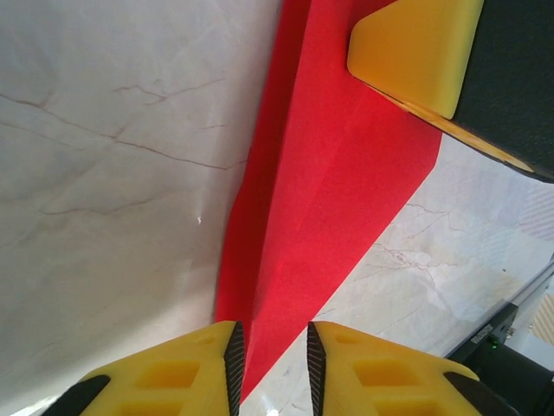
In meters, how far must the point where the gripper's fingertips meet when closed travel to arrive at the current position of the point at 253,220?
0.03

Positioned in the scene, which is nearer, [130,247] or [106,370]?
[106,370]

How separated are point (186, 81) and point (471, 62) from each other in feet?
0.22

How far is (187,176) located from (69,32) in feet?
0.13

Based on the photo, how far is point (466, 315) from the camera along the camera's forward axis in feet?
1.03

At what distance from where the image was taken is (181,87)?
8.1cm

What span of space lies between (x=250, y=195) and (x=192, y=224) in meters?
0.02

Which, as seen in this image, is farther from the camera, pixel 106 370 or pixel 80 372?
pixel 80 372

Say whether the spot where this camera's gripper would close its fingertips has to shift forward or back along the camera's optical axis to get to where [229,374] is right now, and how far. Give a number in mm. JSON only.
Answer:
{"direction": "back", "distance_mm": 22}

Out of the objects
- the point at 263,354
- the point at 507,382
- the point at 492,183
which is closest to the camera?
the point at 263,354

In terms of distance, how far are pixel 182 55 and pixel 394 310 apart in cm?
18.5

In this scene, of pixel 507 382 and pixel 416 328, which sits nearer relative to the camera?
pixel 416 328

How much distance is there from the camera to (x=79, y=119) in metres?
0.07

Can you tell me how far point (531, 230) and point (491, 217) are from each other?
0.15m

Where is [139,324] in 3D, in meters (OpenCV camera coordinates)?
(-0.038, 0.033, 0.097)

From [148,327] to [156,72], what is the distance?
0.07 meters

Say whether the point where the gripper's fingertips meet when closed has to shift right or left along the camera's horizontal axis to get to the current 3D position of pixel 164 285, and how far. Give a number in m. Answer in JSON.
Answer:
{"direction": "left", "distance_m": 0.032}

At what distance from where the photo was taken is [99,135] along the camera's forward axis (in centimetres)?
7.3

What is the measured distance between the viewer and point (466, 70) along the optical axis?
8.0 cm

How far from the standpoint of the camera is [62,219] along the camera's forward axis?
0.245ft

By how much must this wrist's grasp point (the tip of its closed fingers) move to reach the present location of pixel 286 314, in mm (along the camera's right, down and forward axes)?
(5, 6, 42)

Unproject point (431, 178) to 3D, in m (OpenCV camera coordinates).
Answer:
(0.083, -0.016, 0.175)

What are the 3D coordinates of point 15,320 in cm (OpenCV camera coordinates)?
(-5.8, 2.5, 7.6)

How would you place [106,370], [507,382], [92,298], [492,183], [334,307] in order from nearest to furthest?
[106,370] < [92,298] < [334,307] < [492,183] < [507,382]

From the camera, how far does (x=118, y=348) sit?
9.5 cm

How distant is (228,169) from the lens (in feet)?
0.32

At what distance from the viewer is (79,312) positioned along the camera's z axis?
8.4 cm
